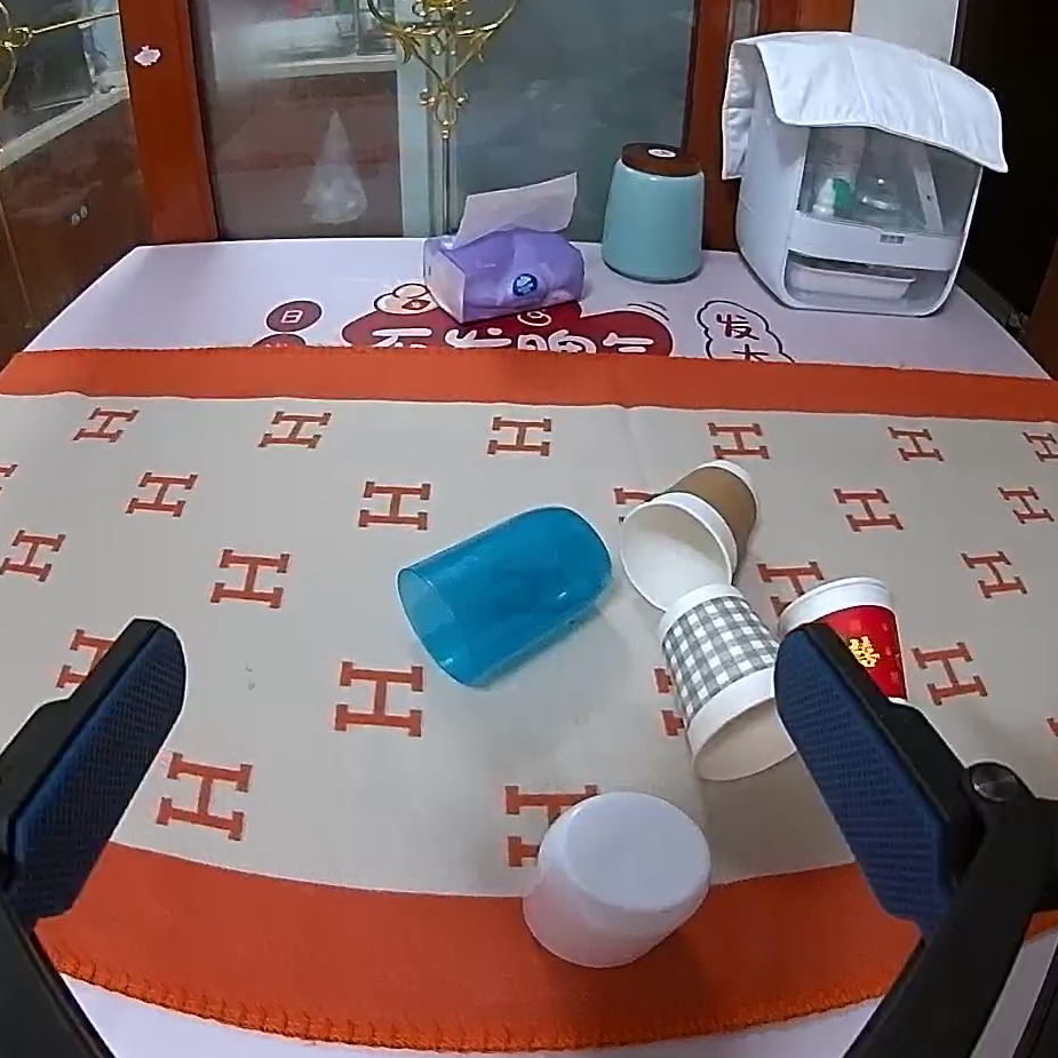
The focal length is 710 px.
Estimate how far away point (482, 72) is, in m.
0.743
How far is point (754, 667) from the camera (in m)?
0.289
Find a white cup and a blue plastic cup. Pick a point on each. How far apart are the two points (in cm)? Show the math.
White cup: at (623, 864), depth ≈ 20.2 cm
Blue plastic cup: at (496, 595), depth ≈ 34.2 cm
Difference in the image plane ≈ 7.6 cm
Depth difference = 34.2 − 20.2 = 14.0 cm
Distance = √(difference in the image plane² + depth difference²) = √(7.6² + 14.0²) = 15.9 cm
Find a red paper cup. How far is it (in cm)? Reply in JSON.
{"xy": [859, 605], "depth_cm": 31.3}
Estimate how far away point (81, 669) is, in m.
0.350
